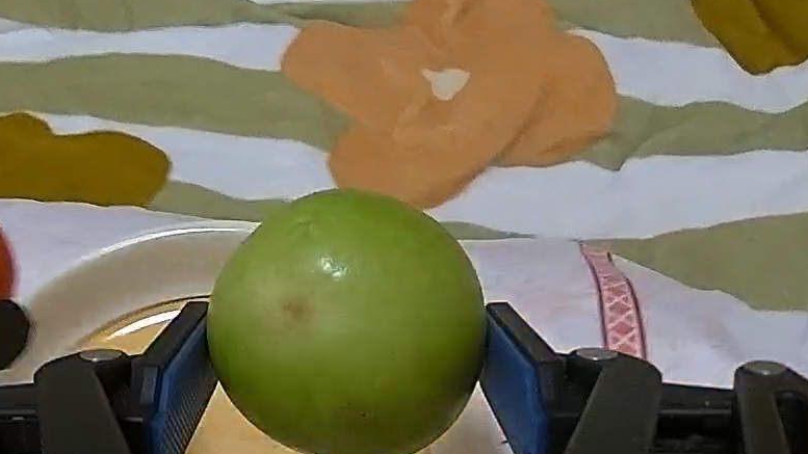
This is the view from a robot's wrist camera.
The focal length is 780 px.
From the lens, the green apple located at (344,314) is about 4.5 inches away.
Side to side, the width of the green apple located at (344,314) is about 1.8 inches.
